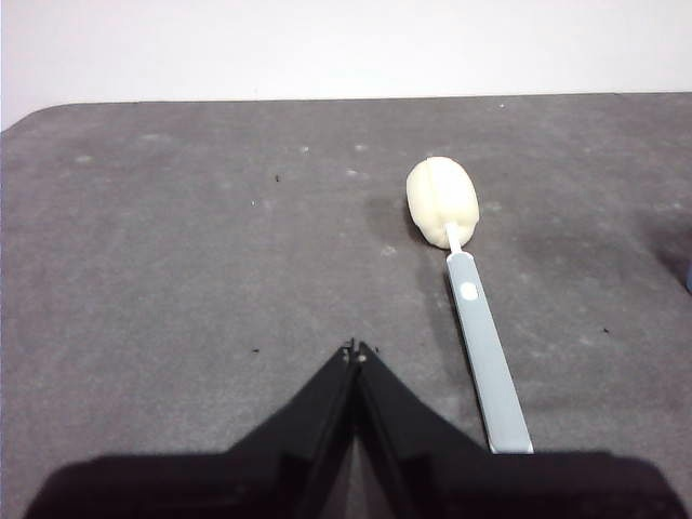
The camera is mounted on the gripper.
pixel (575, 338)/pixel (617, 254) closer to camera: pixel (575, 338)
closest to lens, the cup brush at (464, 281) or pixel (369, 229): the cup brush at (464, 281)
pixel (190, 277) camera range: 356 mm
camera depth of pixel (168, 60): 681 mm
